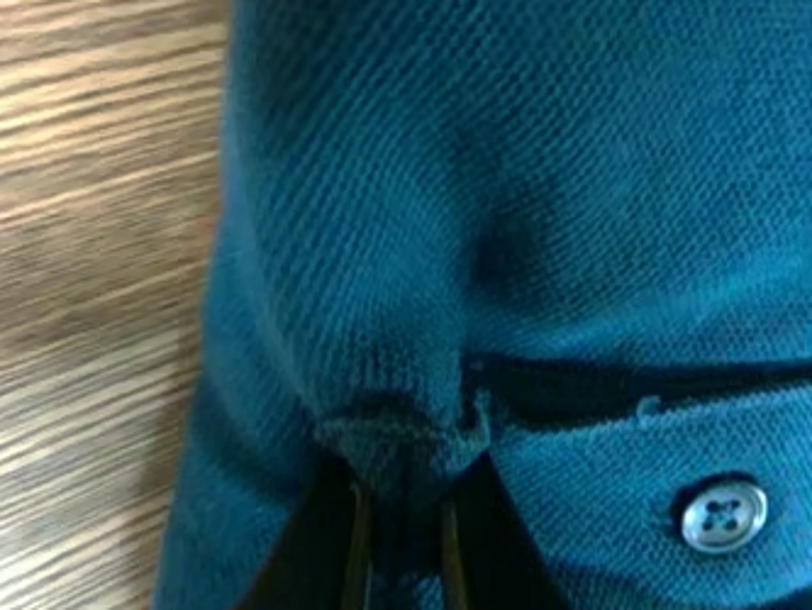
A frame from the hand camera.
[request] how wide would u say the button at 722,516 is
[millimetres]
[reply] About 12 millimetres.
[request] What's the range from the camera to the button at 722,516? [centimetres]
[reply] About 10.0 centimetres from the camera.
